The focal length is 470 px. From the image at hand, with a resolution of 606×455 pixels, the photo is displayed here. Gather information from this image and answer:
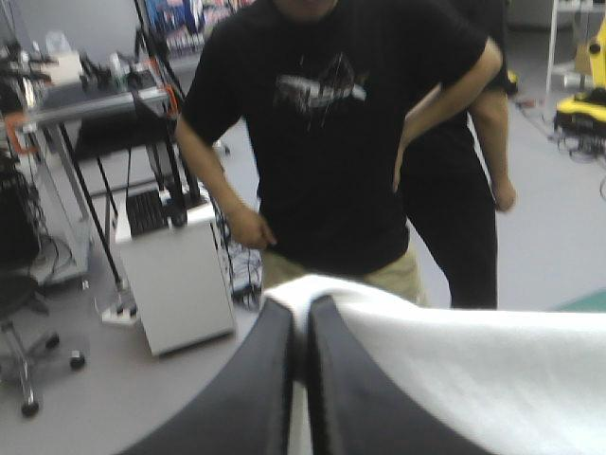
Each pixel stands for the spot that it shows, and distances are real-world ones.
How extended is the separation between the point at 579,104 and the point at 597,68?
312mm

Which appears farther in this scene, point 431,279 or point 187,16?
point 187,16

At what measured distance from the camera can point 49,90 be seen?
2857mm

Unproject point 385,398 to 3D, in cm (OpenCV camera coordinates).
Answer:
(1.3, 3.0, 7.2)

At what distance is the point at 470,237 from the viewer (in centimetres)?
131.7

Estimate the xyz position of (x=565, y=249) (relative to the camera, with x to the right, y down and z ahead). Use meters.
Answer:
(1.404, 0.240, 2.492)

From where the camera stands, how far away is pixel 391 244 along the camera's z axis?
3.291 feet

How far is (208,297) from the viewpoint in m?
2.022

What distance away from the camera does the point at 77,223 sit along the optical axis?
314.4 centimetres

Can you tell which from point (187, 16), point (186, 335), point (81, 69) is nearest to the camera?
point (186, 335)

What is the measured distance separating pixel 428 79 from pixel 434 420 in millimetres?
903

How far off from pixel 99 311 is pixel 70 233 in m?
0.577

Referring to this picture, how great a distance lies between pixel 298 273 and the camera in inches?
40.15

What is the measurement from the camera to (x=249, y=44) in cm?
80.7

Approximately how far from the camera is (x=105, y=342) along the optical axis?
2.266 metres

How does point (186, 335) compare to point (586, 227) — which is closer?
point (186, 335)

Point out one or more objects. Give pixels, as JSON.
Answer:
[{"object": "T-shirt", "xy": [454, 370]}]

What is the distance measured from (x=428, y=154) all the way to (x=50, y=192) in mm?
2239
